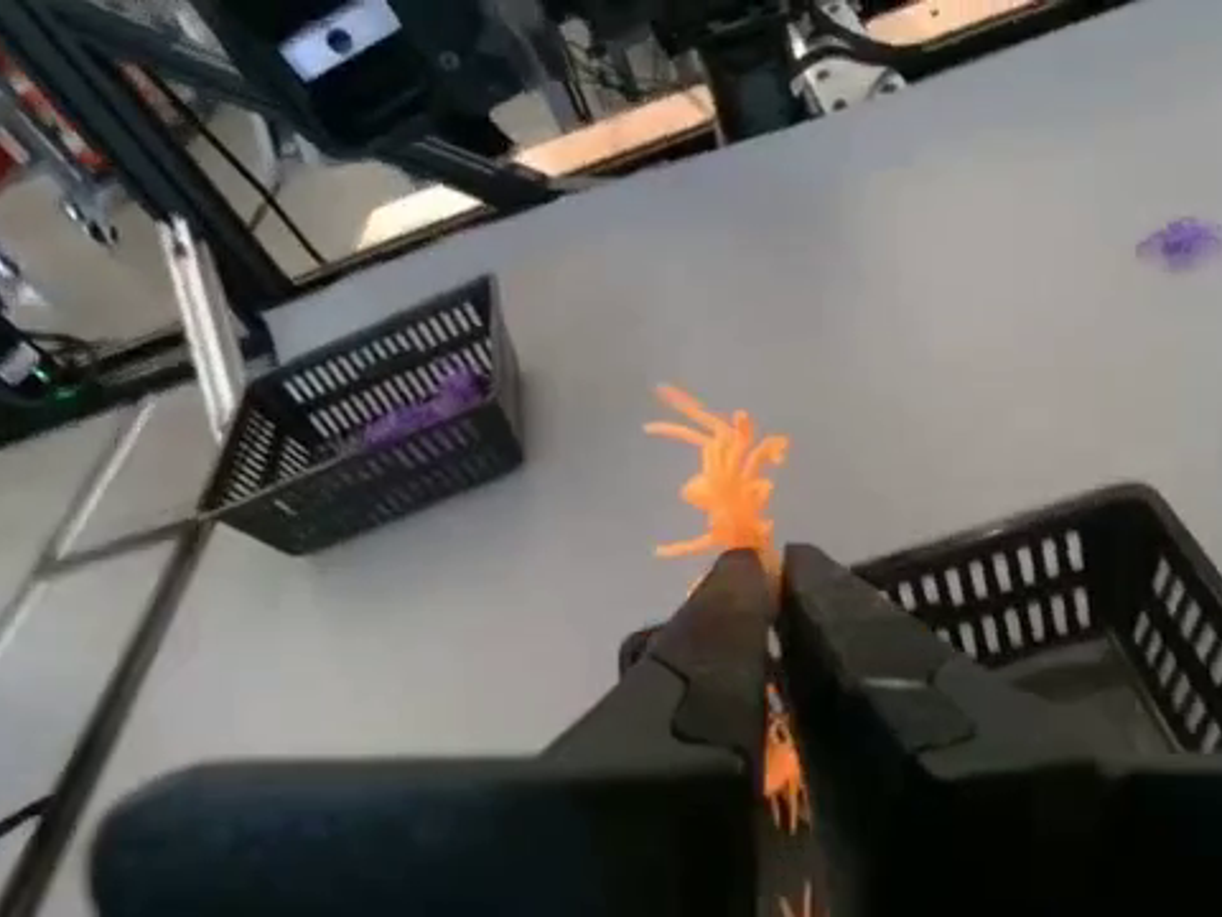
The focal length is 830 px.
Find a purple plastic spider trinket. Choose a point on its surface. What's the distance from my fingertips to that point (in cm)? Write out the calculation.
Where the fingertips would meet: at (768, 593), depth ≈ 10.9 cm
Purple plastic spider trinket: at (1187, 240), depth ≈ 34.9 cm
Ahead = object depth - fingertip depth = 34.9 - 10.9 = 24.0 cm
Right of the fingertips ≈ 20.1 cm
Down from the fingertips ≈ -10.8 cm
Straight-line distance = sqrt(ahead^2 + right^2 + down^2) = sqrt(24.0^2 + 20.1^2 + (-10.8)^2) = 33.1 cm
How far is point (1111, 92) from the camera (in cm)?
44.5
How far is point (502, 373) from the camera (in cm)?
38.7
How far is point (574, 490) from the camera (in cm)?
37.6
